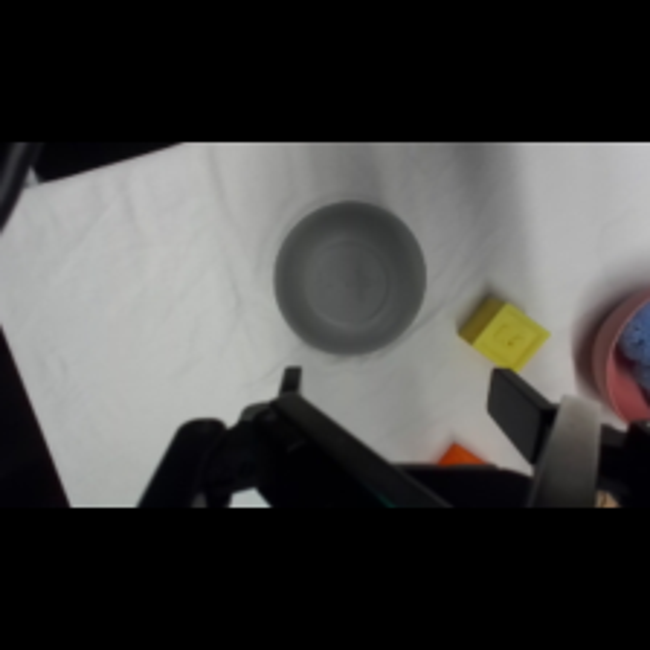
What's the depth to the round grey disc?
Around 13.6 inches.

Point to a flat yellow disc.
No flat yellow disc in this image.

